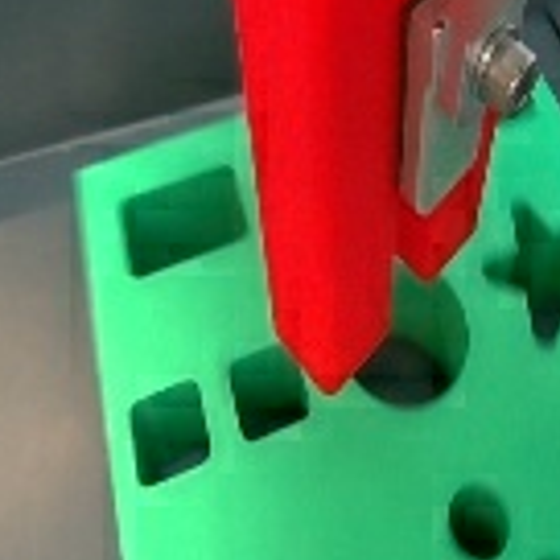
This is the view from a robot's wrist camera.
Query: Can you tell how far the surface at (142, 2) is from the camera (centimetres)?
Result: 35.1 cm.
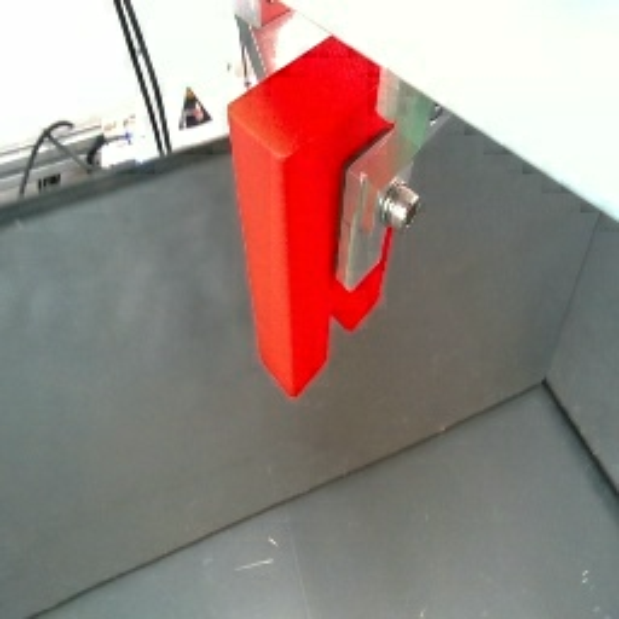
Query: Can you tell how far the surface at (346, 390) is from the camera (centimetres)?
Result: 30.6 cm.
